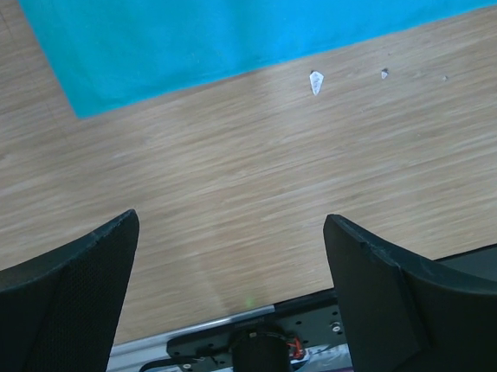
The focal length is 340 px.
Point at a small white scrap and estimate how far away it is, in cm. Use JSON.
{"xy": [317, 81], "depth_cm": 22.8}
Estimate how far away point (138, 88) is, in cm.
21.7
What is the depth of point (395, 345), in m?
0.085
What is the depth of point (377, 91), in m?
0.236
